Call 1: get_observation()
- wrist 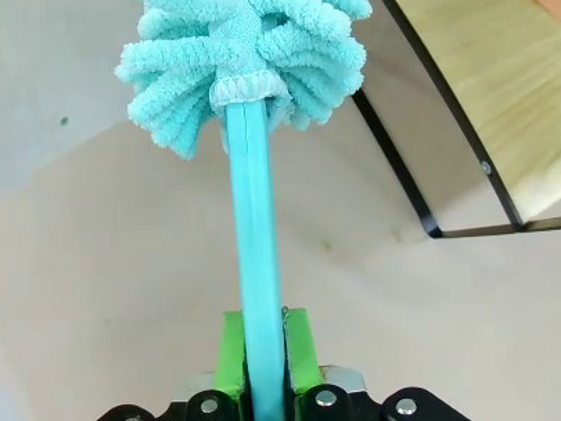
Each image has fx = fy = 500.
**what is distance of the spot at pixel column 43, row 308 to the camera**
From where the picture was taken, the spot at pixel column 43, row 308 is about 39.4 centimetres away.

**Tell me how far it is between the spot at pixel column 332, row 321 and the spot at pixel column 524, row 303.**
The actual distance between the spot at pixel column 332, row 321 and the spot at pixel column 524, row 303 is close to 17.2 centimetres.

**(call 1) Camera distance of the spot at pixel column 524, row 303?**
The photo places the spot at pixel column 524, row 303 at a depth of 40.2 centimetres.

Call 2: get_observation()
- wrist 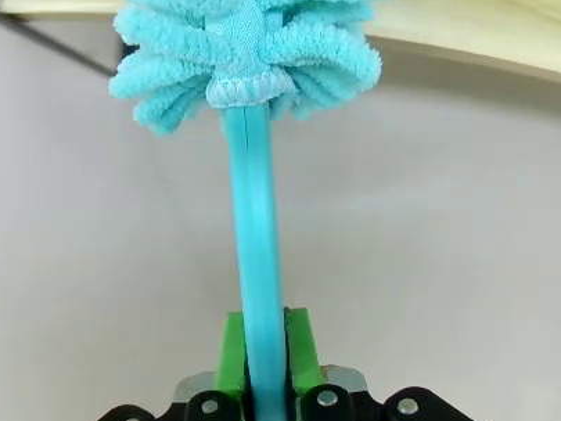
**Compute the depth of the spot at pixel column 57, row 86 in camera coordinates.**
In camera coordinates, the spot at pixel column 57, row 86 has a depth of 32.6 centimetres.

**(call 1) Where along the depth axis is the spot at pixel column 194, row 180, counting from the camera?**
Measured from the camera, the spot at pixel column 194, row 180 is 40.6 centimetres away.

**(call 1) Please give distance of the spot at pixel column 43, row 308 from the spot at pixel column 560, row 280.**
The vector from the spot at pixel column 43, row 308 to the spot at pixel column 560, row 280 has a length of 45.6 centimetres.

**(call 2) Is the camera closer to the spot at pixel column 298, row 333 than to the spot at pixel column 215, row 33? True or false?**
false

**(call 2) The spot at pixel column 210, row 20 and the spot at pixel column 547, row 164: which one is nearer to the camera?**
Comparing how far the spot at pixel column 210, row 20 and the spot at pixel column 547, row 164 are from the camera, the nearer is the spot at pixel column 210, row 20.

